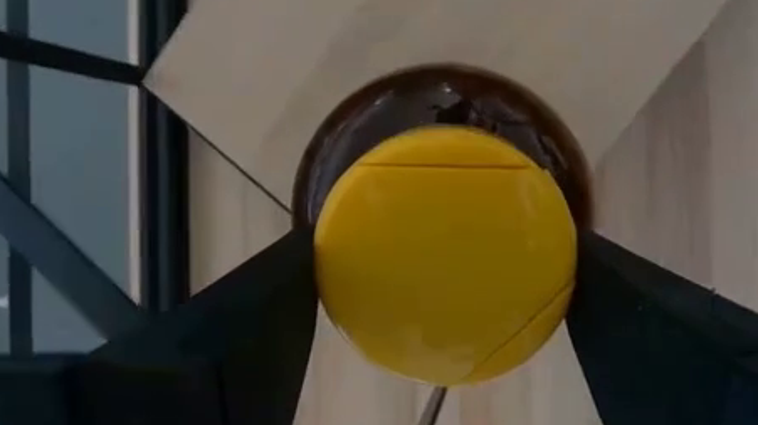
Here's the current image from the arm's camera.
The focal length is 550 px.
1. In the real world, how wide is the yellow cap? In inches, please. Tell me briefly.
Edge to edge, the yellow cap spans 1.8 inches.
